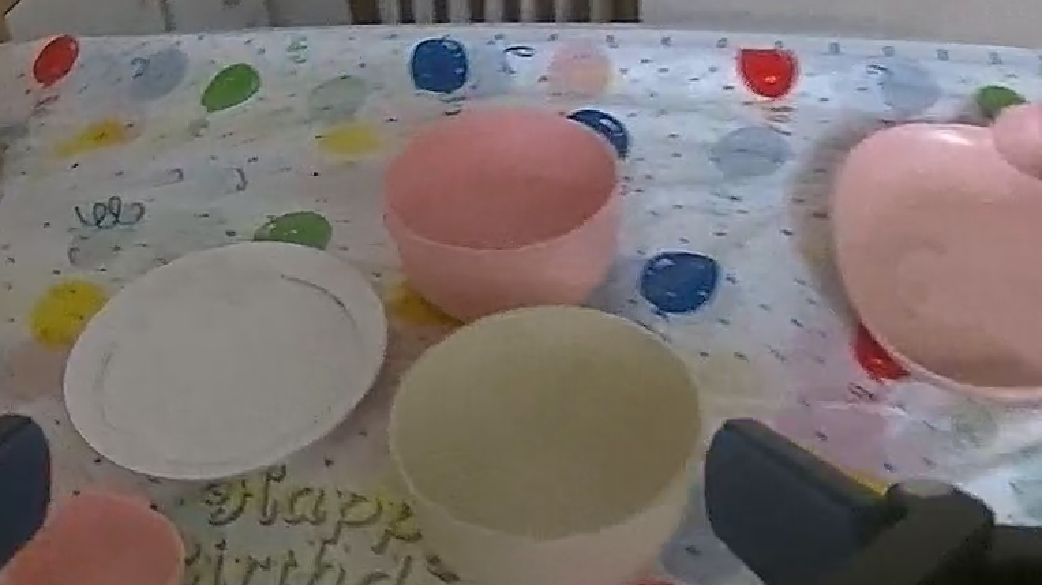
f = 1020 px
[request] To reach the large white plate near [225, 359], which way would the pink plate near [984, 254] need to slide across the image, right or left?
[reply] left
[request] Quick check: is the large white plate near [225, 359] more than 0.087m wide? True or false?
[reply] true
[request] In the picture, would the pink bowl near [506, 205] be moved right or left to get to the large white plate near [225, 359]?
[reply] left
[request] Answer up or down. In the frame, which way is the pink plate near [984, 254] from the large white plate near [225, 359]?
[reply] up
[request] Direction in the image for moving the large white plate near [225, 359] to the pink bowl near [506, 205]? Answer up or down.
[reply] up
